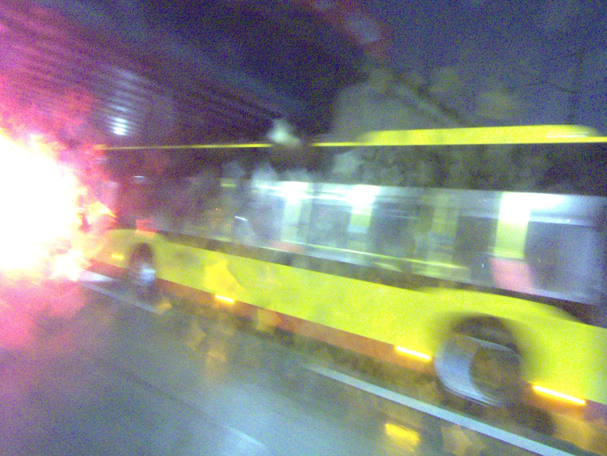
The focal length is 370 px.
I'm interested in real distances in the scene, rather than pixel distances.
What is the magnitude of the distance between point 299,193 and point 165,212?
2.59m

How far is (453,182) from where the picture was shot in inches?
159

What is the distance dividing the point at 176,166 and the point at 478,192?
5.07 m

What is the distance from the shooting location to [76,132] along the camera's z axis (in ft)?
67.6

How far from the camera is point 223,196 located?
9211mm

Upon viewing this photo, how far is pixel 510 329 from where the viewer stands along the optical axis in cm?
389

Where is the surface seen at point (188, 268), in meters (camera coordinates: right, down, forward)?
(-1.92, 0.66, 6.32)

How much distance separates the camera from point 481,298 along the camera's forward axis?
378 cm

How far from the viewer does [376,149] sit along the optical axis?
15.4 ft

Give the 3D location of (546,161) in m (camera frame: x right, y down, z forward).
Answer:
(2.37, -0.62, 3.59)

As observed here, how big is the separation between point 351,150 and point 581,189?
8.18ft

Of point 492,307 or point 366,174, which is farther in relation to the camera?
point 366,174

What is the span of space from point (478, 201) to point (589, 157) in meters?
2.32

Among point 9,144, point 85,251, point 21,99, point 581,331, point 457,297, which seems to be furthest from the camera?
point 9,144

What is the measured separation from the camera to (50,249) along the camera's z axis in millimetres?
13672

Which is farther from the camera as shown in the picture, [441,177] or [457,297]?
[441,177]

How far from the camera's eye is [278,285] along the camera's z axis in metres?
5.24

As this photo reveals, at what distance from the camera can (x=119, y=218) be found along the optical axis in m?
7.54

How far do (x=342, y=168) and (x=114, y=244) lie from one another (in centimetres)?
514

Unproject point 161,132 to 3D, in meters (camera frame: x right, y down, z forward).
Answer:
(-6.45, -4.18, 17.40)

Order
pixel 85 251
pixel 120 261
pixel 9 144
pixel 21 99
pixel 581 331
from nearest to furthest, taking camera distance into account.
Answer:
pixel 581 331
pixel 120 261
pixel 85 251
pixel 21 99
pixel 9 144

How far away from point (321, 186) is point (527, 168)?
2.47 metres

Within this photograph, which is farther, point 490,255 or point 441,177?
point 441,177
